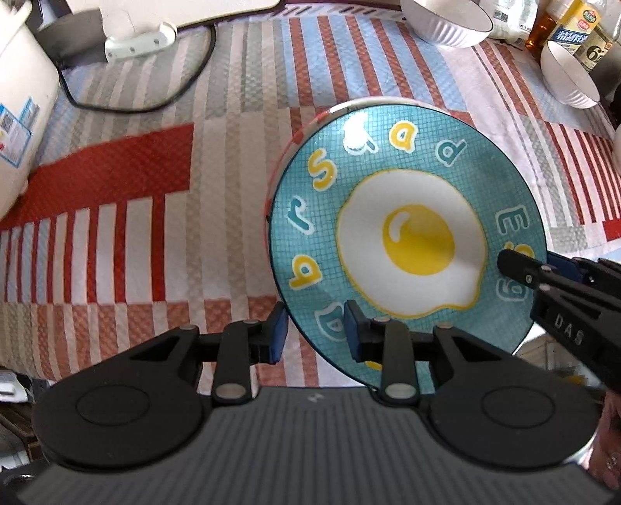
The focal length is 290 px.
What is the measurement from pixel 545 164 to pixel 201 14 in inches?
17.40

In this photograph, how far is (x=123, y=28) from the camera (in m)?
0.226

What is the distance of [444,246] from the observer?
0.621 feet

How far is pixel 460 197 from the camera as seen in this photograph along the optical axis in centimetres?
19.2

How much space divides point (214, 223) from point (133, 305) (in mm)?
97

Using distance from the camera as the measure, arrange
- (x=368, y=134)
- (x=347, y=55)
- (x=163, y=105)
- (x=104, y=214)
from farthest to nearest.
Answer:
(x=347, y=55) → (x=163, y=105) → (x=104, y=214) → (x=368, y=134)

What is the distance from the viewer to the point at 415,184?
0.195 metres

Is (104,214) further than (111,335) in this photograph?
Yes

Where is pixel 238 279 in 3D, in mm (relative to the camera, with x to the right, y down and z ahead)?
(-55, 29, 208)

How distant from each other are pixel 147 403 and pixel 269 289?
0.157 m

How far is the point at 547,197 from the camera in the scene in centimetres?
23.6

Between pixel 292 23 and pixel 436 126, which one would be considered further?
pixel 292 23

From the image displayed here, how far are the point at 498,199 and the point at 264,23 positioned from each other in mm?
312

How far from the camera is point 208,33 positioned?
0.265 metres

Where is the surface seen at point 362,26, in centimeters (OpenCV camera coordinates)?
(5.9, -25.6, 27.5)

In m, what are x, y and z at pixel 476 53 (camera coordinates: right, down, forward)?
(0.217, -0.248, 0.282)

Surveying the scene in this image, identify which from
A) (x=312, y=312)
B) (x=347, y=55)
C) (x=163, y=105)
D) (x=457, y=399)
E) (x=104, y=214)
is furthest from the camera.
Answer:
(x=347, y=55)

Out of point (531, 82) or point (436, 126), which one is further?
point (531, 82)

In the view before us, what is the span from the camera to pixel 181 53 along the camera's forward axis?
0.255 m

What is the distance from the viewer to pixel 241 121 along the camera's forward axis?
9.31 inches

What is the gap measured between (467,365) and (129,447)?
8.4 cm

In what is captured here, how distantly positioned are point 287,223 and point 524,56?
1.537 ft

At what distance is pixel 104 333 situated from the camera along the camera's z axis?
0.625 ft
